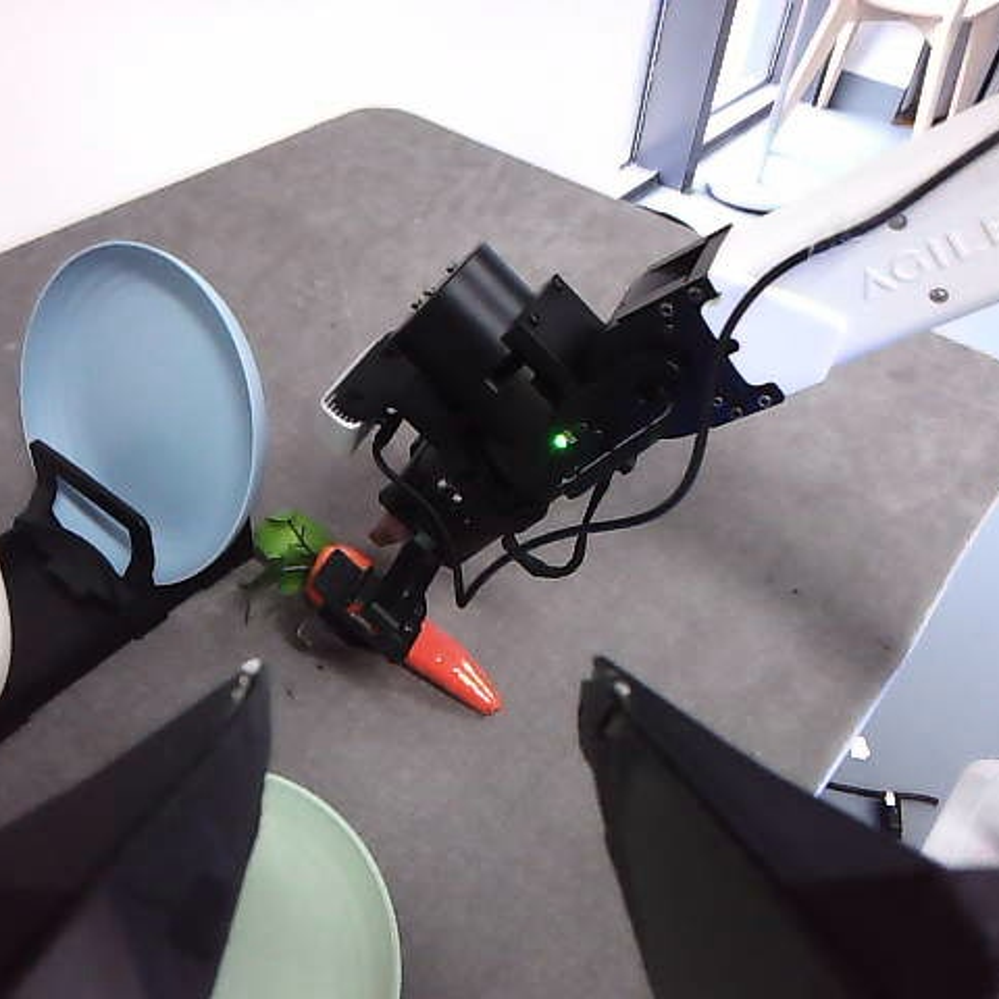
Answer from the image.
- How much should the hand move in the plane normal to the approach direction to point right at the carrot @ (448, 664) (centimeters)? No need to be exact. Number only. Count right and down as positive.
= (+1, +21)
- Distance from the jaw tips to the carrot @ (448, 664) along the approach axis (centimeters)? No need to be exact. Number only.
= 37
